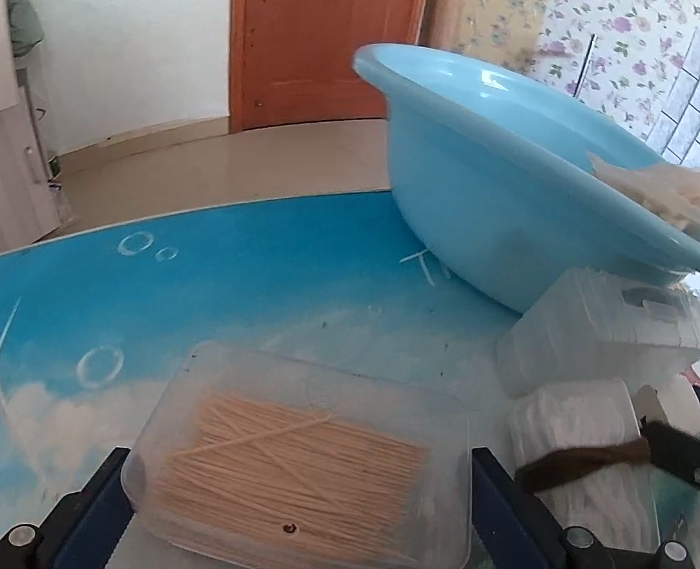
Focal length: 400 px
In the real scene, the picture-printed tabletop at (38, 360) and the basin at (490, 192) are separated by 0.199 meters, point to point.
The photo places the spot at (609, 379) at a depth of 0.131 meters.
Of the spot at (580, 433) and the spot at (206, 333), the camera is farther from the spot at (206, 333).
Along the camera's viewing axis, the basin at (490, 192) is 0.147 meters out.
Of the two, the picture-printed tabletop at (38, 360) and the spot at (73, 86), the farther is the spot at (73, 86).
